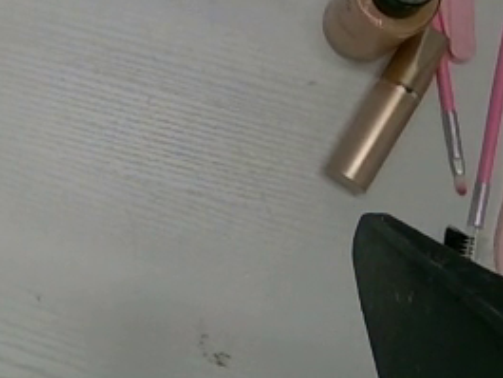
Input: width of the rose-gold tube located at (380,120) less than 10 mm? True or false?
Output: False
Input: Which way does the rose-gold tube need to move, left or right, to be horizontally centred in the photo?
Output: Left
